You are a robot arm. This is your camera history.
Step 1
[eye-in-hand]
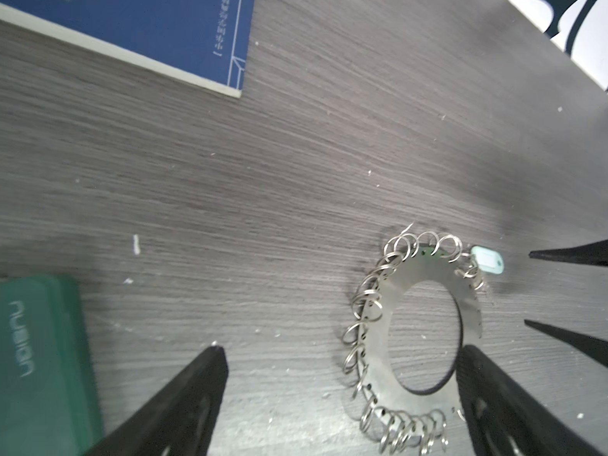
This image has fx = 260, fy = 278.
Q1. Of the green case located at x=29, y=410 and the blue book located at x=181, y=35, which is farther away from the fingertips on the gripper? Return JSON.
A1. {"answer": "blue book"}

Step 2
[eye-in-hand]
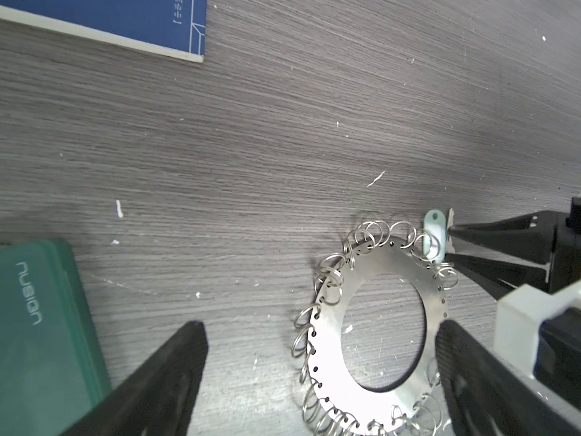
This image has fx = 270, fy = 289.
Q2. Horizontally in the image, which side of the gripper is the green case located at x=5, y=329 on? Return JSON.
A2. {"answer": "left"}

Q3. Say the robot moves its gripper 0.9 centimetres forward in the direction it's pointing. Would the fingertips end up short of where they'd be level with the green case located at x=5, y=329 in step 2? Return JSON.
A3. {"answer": true}

